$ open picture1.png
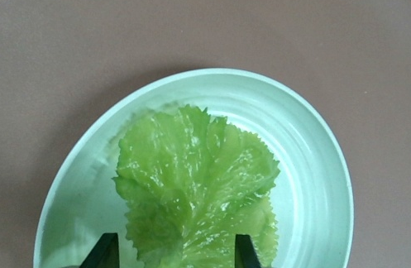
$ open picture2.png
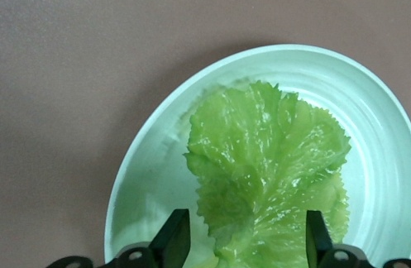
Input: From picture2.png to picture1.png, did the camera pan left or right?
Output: right
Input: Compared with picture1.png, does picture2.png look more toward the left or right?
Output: left
